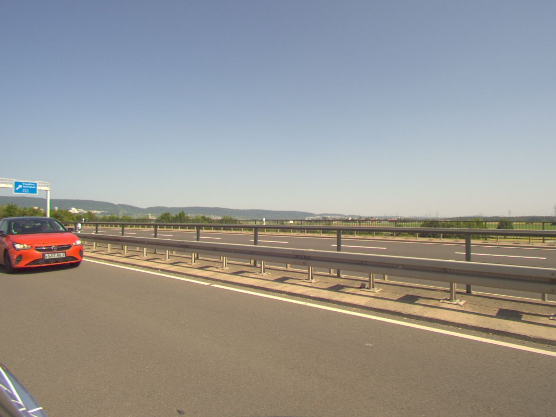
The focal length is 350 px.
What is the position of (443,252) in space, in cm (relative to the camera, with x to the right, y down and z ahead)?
(703, 180, 1463)

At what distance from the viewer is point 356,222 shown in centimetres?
2321

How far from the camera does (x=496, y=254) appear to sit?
1356 centimetres

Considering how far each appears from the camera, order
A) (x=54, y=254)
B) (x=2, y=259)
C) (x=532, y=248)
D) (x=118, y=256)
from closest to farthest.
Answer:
1. (x=2, y=259)
2. (x=54, y=254)
3. (x=118, y=256)
4. (x=532, y=248)

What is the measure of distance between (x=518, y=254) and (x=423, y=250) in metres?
3.60

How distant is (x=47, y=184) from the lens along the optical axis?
63.3 metres

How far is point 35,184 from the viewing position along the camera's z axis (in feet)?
204

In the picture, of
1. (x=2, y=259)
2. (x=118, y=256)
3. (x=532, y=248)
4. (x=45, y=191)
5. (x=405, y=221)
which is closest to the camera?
(x=2, y=259)

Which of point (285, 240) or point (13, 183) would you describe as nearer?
point (285, 240)

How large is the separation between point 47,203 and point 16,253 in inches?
2501

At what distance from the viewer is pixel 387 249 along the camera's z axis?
53.3 feet

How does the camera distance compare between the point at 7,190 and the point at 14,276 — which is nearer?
the point at 14,276

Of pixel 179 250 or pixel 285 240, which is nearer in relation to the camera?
pixel 179 250

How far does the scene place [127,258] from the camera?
37.0ft

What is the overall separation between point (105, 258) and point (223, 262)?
3.88 m

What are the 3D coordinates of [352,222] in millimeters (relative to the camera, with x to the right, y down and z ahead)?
(5114, 911, 23578)

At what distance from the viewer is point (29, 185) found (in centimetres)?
6135

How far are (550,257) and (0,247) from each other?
18.1m

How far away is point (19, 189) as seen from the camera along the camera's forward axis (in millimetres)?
60343

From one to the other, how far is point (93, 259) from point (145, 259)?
7.44 feet

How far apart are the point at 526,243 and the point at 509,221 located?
1.41 meters

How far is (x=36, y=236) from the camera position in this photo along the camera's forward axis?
10.9 meters

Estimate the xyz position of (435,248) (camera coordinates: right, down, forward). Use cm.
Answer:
(729, 181, 1597)
